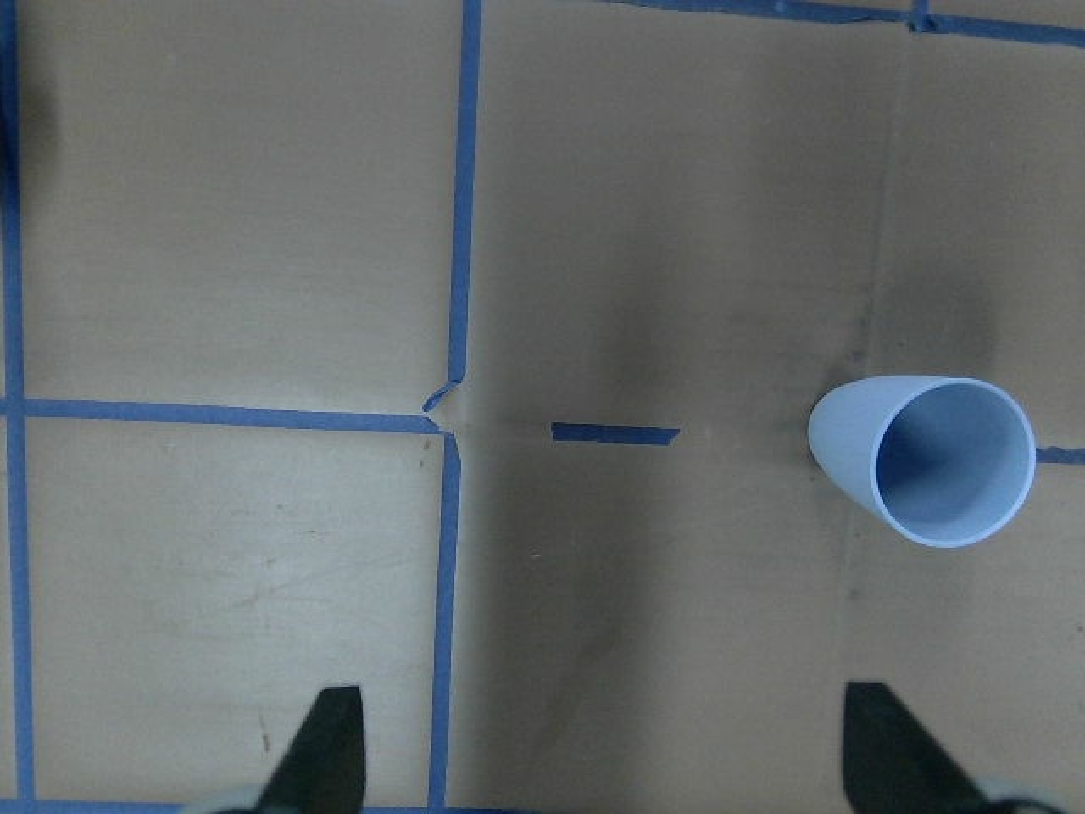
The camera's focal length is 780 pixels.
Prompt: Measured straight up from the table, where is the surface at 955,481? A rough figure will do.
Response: It's 60 millimeters up.

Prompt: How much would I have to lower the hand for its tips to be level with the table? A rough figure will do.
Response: The drop is 294 millimeters.

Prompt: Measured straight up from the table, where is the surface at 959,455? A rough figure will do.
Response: It's 57 millimeters up.

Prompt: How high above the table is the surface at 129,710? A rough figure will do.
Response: Its height is 0 millimeters.

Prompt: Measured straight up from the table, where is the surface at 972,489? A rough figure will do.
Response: It's 73 millimeters up.

